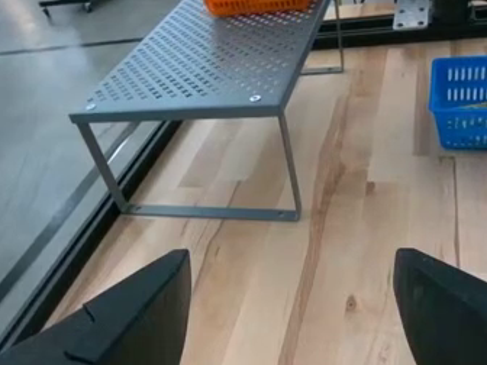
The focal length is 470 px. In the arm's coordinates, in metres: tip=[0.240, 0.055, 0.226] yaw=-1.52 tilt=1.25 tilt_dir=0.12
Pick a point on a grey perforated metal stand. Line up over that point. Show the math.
Grey perforated metal stand: pixel (212, 68)
Going straight down, the gripper lands: below the picture
Offset right in the picture ≈ -0.076 m
Offset up in the picture ≈ 0.362 m
Picture right, in the arm's axes = (cos(yaw), sin(yaw)) = (cos(-1.52), sin(-1.52)) = (0.051, -0.999)
Picture up, in the arm's axes = (-sin(yaw), cos(yaw)) = (0.999, 0.051)
Move = offset right · picture right + offset up · picture up = -0.076 · (0.051, -0.999) + 0.362 · (0.999, 0.051) = (0.358, 0.094) m
Target = tip + move = (0.240, 0.055) + (0.358, 0.094) = (0.598, 0.149) m
Distance to move = √(0.358² + 0.094²) = 0.370 m
Lined up before the move (within 0.02 m)? 0.370 ≥ 0.02, so no
